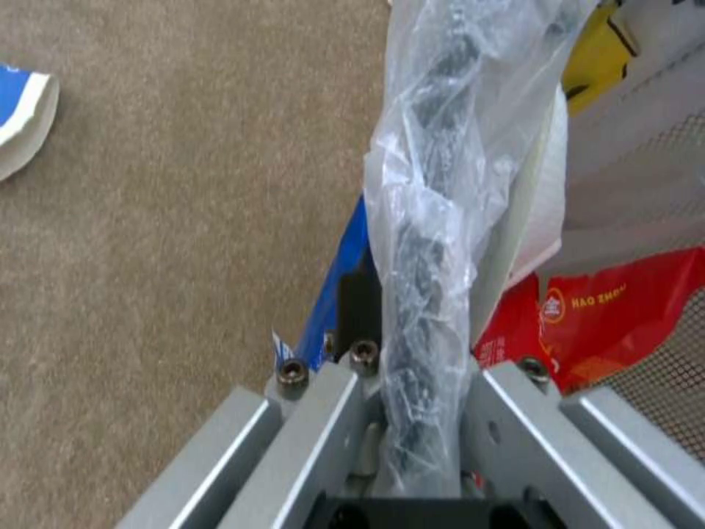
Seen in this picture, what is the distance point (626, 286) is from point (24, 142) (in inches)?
21.66

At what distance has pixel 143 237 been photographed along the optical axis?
38.3 centimetres

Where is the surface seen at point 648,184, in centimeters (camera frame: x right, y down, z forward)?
(15.8, -3.3, 18.9)

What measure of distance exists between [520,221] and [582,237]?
0.14 metres

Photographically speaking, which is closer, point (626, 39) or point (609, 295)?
point (626, 39)

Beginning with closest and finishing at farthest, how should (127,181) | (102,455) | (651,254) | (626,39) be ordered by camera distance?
(626,39)
(651,254)
(102,455)
(127,181)

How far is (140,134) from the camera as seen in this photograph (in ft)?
1.37

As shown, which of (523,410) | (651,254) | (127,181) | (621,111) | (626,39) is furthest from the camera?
(127,181)

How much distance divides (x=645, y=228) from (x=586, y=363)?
6.7cm

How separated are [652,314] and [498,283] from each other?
140 millimetres

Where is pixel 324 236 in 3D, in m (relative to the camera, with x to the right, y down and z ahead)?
(-0.031, -0.027, 0.408)

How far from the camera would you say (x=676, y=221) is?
0.19m

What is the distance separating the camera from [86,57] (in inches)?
17.14

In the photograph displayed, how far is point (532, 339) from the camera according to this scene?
0.763ft

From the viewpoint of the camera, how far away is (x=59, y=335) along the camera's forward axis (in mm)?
347

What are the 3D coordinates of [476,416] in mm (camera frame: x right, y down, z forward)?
(32, 28, 90)

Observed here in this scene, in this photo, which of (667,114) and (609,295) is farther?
(609,295)

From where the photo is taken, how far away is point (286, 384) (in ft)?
0.31

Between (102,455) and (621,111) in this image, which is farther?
(102,455)

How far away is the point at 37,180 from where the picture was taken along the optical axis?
0.39 metres

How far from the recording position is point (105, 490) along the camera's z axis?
31.8cm

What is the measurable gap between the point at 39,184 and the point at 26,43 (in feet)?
0.50

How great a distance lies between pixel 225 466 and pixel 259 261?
0.33 metres
